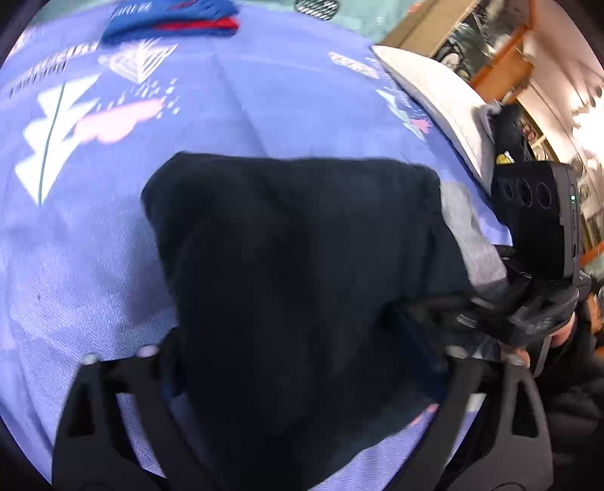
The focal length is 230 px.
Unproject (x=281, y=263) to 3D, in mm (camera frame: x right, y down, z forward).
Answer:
(-8, 8, 88)

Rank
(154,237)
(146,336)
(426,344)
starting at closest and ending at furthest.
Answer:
(426,344) → (146,336) → (154,237)

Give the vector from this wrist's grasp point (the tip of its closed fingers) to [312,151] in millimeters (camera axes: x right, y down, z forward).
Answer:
(10, -121, 82)

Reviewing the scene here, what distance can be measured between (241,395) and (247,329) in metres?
0.024

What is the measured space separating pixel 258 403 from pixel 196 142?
17.9cm

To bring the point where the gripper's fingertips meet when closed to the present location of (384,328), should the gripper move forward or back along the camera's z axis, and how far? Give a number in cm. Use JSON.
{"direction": "back", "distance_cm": 2.8}

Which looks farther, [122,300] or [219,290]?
[122,300]

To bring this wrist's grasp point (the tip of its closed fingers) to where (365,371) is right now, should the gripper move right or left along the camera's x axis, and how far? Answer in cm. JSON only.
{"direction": "right", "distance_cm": 3.0}

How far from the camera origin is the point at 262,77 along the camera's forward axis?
0.771 ft

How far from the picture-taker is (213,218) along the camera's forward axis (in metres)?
0.081

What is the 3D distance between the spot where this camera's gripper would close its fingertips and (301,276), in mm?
45

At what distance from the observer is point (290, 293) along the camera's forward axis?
8.7cm

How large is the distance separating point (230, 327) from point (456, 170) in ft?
1.868

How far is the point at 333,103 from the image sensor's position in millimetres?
285

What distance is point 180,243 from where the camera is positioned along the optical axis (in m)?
0.082

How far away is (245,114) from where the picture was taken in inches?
7.73

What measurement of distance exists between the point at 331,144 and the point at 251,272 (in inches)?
7.80

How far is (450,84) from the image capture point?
455mm

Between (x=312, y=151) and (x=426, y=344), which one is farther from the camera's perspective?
(x=312, y=151)

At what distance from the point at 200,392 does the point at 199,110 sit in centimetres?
21.4

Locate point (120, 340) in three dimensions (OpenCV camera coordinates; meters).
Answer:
(-0.097, 0.053, 0.088)

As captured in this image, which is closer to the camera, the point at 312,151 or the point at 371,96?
the point at 312,151

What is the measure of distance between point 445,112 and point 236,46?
1.712ft

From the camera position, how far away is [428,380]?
6.4 centimetres

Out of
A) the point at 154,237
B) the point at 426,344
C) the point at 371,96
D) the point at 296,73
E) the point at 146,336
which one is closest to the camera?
the point at 426,344

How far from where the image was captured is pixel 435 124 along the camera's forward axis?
20.25 inches

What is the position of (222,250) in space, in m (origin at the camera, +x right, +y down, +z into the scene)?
(-0.028, 0.003, 0.079)
